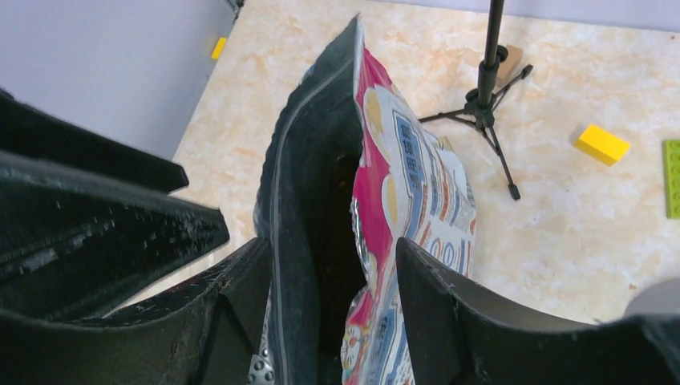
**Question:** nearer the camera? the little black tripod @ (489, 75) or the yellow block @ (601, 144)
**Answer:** Comparing the little black tripod @ (489, 75) and the yellow block @ (601, 144), the smaller distance from the camera belongs to the little black tripod.

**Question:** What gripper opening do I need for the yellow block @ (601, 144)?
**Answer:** The real-world width of the yellow block @ (601, 144) is close to 34 millimetres.

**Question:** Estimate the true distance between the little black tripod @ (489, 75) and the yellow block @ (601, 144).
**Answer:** The vector from the little black tripod @ (489, 75) to the yellow block @ (601, 144) has a length of 189 millimetres.

